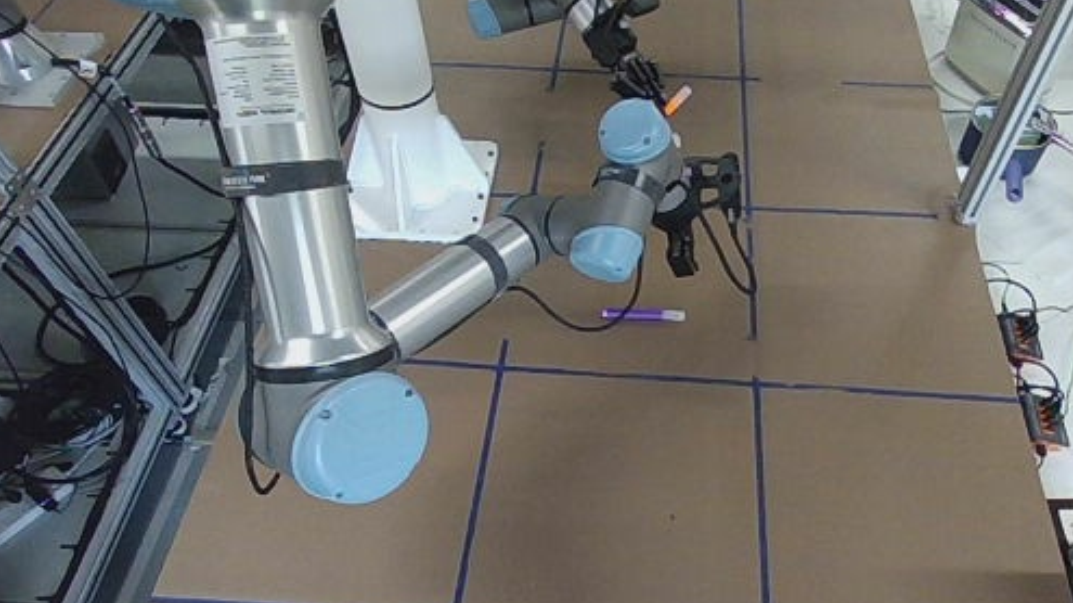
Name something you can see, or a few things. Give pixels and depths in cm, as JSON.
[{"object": "silver white toaster", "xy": [996, 16], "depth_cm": 175.7}, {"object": "dark blue pot with lid", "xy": [1028, 159], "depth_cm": 164.0}, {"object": "aluminium frame post", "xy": [1037, 90], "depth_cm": 120.5}]
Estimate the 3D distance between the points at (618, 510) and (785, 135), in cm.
88.9
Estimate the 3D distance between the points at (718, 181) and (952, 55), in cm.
121.9
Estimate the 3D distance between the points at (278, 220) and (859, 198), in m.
1.149
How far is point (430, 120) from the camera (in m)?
1.327
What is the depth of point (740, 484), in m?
1.139
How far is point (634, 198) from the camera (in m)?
0.894
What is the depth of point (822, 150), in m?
1.564
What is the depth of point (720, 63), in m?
1.720
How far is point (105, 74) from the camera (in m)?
1.760
